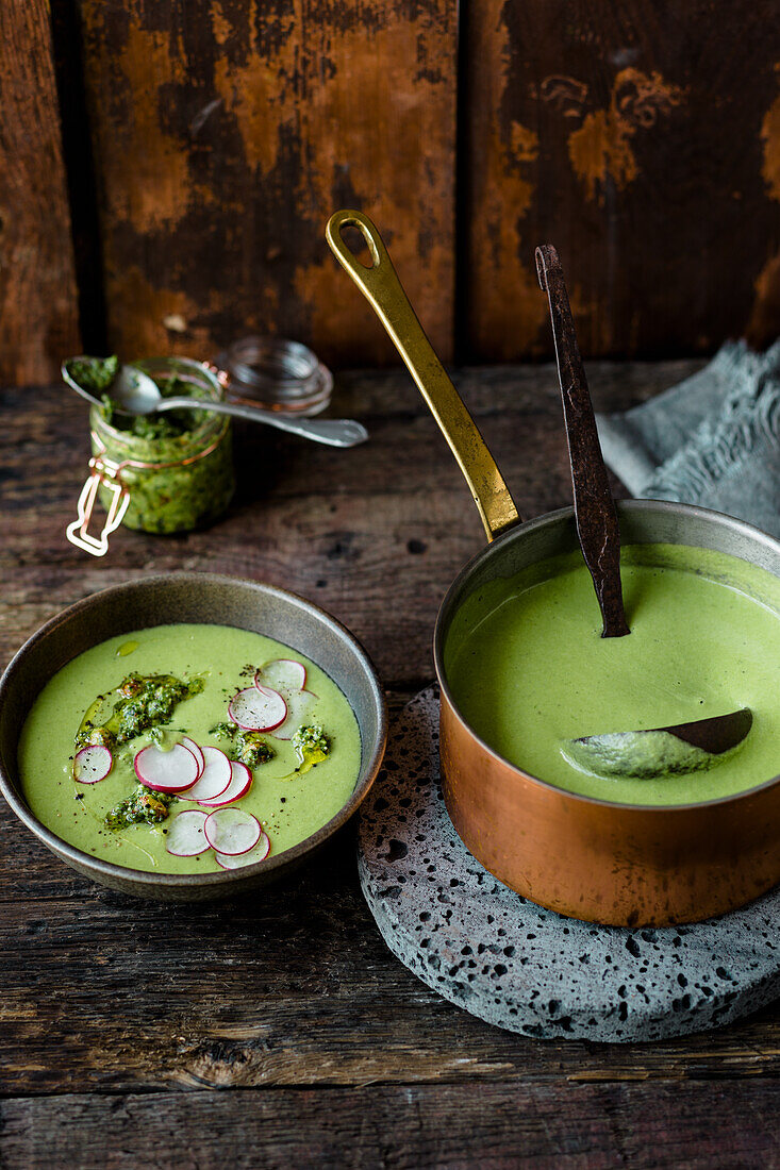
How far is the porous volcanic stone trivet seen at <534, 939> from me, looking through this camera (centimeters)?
Estimated at 72.2 centimeters.

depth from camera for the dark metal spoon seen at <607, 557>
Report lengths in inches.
30.2 inches from the camera.

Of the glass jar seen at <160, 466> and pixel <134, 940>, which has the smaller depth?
Pixel <134, 940> is nearer.

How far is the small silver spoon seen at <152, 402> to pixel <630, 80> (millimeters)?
Estimated: 312 millimeters.

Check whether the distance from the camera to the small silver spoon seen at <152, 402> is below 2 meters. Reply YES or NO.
YES

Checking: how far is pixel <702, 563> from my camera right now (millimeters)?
Estimated at 796 millimeters.

